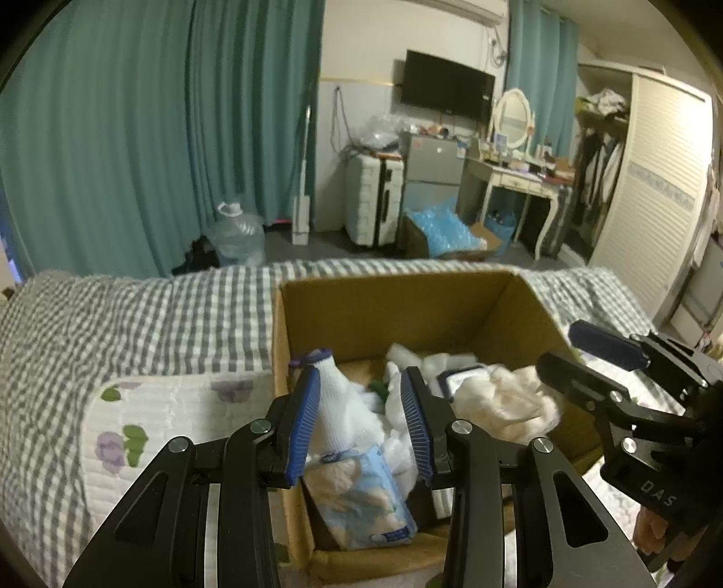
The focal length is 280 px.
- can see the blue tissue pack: Yes
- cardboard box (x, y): (407, 299)
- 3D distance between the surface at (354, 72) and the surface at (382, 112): 36.3cm
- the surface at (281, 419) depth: 8.3cm
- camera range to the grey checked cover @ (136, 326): 28.8cm
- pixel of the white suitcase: (371, 204)
